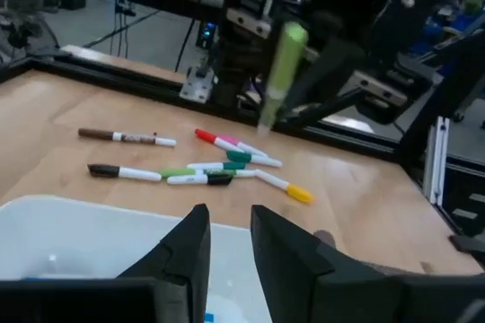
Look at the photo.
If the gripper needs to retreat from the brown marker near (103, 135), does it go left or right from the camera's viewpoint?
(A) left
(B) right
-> (B) right
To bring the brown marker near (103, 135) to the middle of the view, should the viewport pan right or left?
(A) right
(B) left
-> (B) left
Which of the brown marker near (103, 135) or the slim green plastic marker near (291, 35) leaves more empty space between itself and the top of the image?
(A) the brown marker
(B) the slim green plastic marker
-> (A) the brown marker
